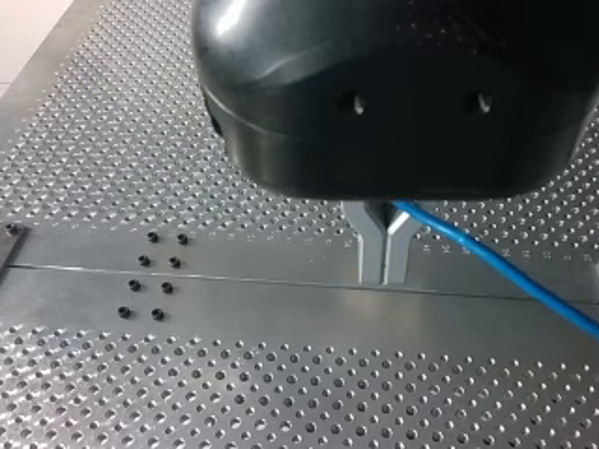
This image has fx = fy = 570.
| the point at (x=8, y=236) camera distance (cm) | 59.1 |
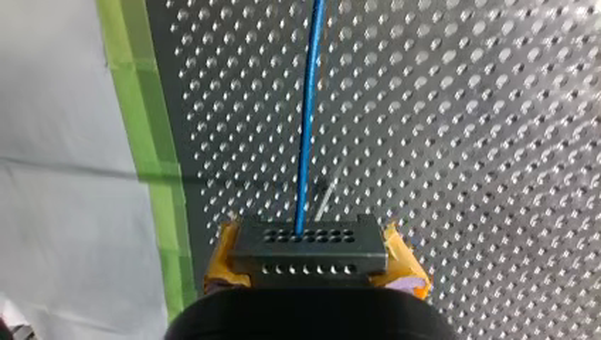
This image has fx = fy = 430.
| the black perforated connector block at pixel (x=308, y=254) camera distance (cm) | 11.3 |
